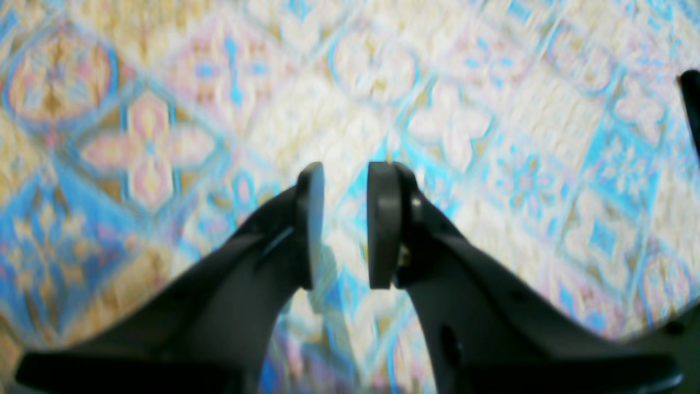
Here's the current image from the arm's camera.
<question>Say how much deeper point (x=672, y=24) sits than point (x=156, y=64).
Options: 31.7 centimetres | 13.7 centimetres | 9.0 centimetres | 20.8 centimetres</question>
<answer>13.7 centimetres</answer>
<question>Distance of point (x=683, y=181) from the lens?
Options: 31.1 centimetres | 63.4 centimetres</question>
<answer>31.1 centimetres</answer>
<question>Would you say point (x=602, y=93) is behind point (x=197, y=109), depth-wise, from the camera's view?
Options: No | Yes</question>
<answer>Yes</answer>
<question>What distance separates point (x=101, y=291) from the camera?
Options: 12.2 centimetres | 19.0 centimetres | 7.8 centimetres | 5.0 centimetres</question>
<answer>19.0 centimetres</answer>
<question>Depth to point (x=369, y=324), please.
Options: 21.6 centimetres | 11.2 centimetres</question>
<answer>21.6 centimetres</answer>
<question>How much distance lies between point (x=602, y=93) and point (x=101, y=291), point to point?
Options: 10.2 centimetres | 48.4 centimetres | 22.2 centimetres | 105.7 centimetres</question>
<answer>48.4 centimetres</answer>
<question>Length of the straight line joining point (x=672, y=24) and point (x=369, y=324)?
Options: 52.9 centimetres | 92.6 centimetres | 30.2 centimetres | 17.3 centimetres</question>
<answer>52.9 centimetres</answer>
